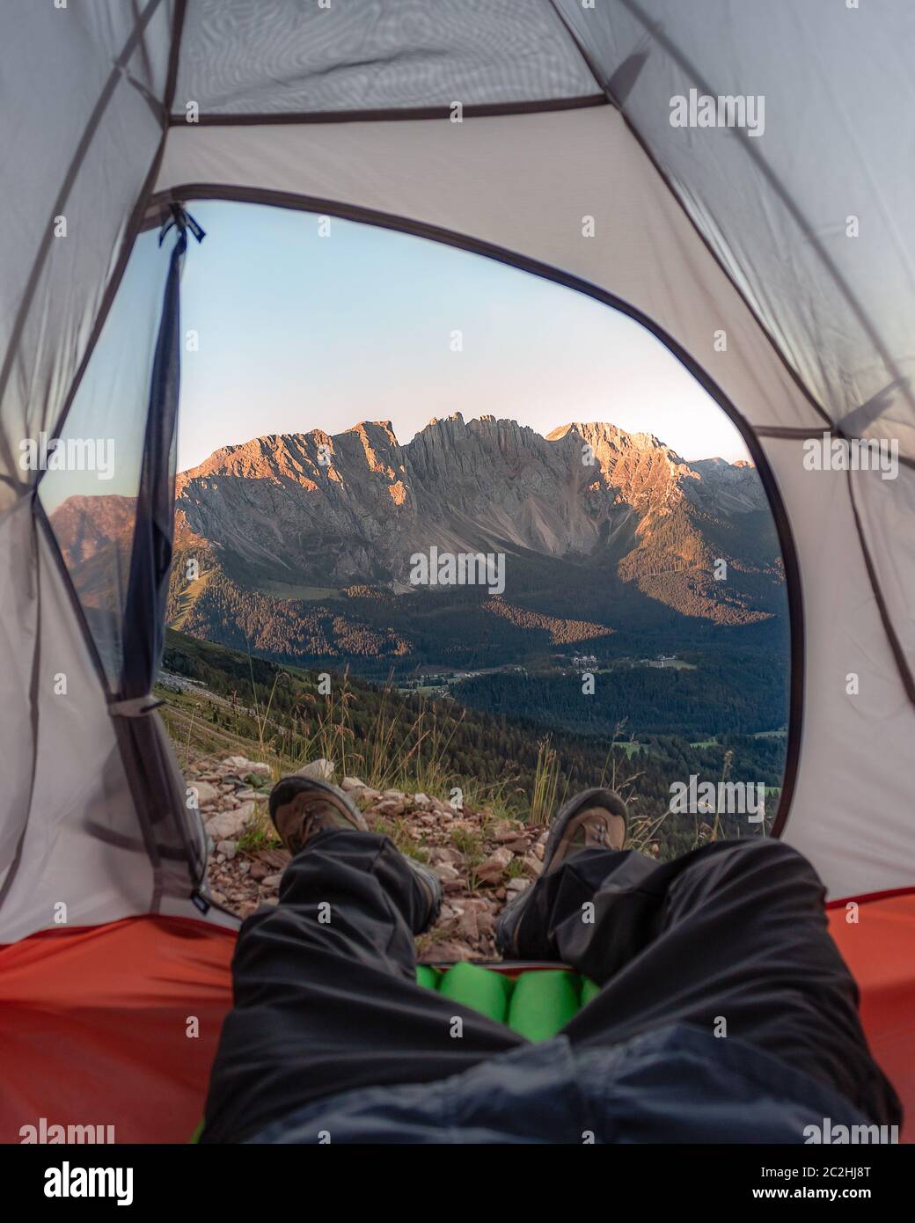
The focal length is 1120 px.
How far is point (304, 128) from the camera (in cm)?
130.3
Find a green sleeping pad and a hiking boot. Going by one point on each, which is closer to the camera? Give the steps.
Green sleeping pad: at (510, 998), depth ≈ 113.1 cm
Hiking boot: at (335, 812), depth ≈ 130.1 cm
Comparison: 113.1 < 130.1
Closer to the camera: green sleeping pad
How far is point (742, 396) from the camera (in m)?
1.301
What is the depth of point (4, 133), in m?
1.028
